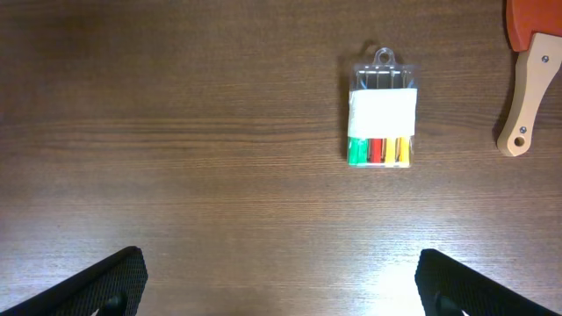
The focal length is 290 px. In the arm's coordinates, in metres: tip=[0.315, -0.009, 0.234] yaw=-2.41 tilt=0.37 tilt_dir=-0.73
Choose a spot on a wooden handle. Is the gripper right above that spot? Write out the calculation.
Wooden handle: pixel (539, 61)
Going straight down, the gripper lands at: (287, 174)
Offset right in the picture ≈ 0.265 m
Offset up in the picture ≈ 0.126 m
Picture right, in the arm's axes = (cos(yaw), sin(yaw)) = (cos(-2.41), sin(-2.41)) = (-0.744, -0.668)
Picture up, in the arm's axes = (-sin(yaw), cos(yaw)) = (0.668, -0.744)
Move = offset right · picture right + offset up · picture up = 0.265 · (-0.744, -0.668) + 0.126 · (0.668, -0.744) = (-0.113, -0.271) m
New position = tip + move = (0.315, -0.009) + (-0.113, -0.271) = (0.202, -0.280) m
Length of the move = √((-0.113)² + (-0.271)²) = 0.294 m
Lined up (within 0.02 m)? 0.294 ≥ 0.02, so no
